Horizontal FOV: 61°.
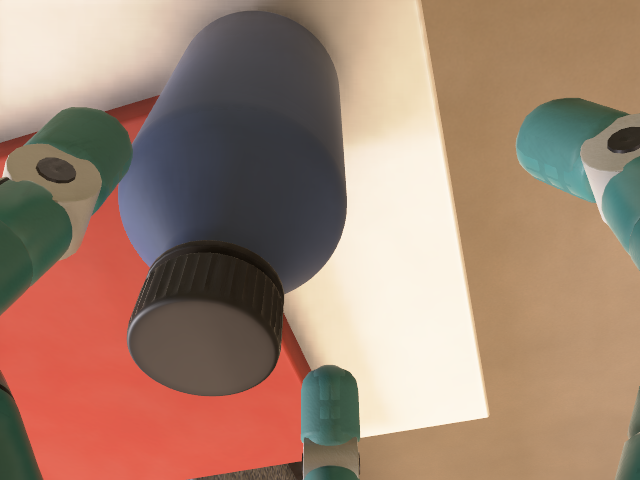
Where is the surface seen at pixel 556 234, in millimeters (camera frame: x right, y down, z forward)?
(497, -12, 1140)

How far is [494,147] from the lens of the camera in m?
1.014

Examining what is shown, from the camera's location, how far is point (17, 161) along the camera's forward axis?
8.1cm

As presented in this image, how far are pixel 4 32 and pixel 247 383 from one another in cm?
15.4

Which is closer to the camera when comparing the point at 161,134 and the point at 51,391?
the point at 161,134

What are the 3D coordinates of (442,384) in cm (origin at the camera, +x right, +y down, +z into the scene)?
(6.7, 7.9, 29.7)

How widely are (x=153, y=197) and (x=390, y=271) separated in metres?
0.150

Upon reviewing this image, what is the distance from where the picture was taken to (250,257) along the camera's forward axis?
4.05 inches

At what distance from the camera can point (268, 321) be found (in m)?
0.096

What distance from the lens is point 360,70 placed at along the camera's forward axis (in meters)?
0.189

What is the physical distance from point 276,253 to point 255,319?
0.075ft

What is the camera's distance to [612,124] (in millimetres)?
86

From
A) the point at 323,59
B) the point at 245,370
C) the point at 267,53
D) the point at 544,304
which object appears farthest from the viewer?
the point at 544,304

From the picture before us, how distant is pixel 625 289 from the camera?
1238 mm

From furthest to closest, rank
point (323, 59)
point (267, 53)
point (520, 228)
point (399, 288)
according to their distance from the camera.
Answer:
point (520, 228), point (399, 288), point (323, 59), point (267, 53)

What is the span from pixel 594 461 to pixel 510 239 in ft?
3.241

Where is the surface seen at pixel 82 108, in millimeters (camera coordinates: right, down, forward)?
(-43, -24, 98)

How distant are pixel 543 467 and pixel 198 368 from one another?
1.900 meters

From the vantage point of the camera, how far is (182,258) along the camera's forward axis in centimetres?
9.9

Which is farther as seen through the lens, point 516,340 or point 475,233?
point 516,340

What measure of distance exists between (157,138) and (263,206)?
28 millimetres

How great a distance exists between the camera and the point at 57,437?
0.297 meters
